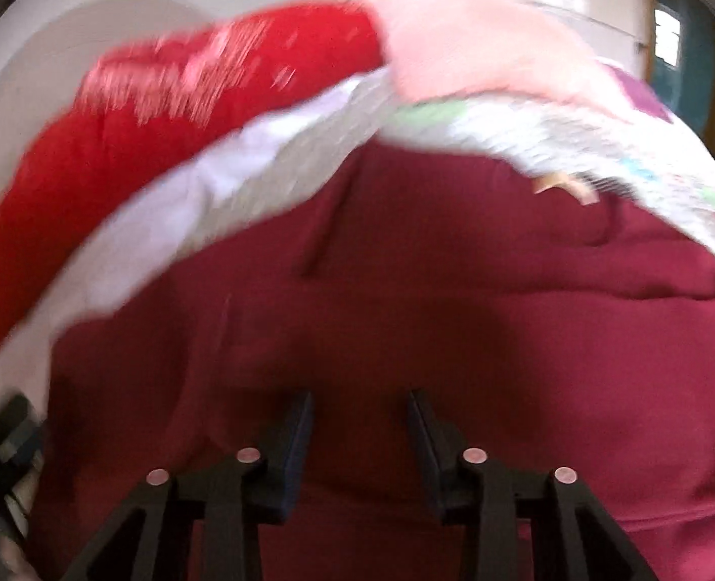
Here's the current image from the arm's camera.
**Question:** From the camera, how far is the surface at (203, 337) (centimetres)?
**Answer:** 13.6 cm

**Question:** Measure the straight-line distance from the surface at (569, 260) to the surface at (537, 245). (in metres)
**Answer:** 0.022 m

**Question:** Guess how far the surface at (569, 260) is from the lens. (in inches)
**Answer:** 5.8 in

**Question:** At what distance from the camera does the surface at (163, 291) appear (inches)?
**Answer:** 6.1 in

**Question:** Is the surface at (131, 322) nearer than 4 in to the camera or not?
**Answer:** nope

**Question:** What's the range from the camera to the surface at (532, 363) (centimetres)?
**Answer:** 11.1 cm

